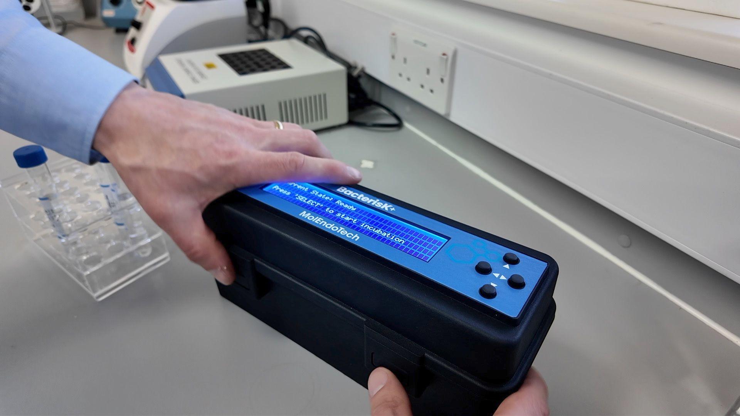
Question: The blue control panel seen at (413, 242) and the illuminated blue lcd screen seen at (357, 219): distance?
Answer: 3.7 centimeters.

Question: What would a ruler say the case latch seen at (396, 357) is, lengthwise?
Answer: 4.3 centimeters.

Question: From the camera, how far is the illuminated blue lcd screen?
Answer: 29.6 centimeters.

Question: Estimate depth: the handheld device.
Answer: 25.5 centimeters.

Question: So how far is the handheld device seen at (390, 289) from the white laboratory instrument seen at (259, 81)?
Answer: 32.2 centimeters.

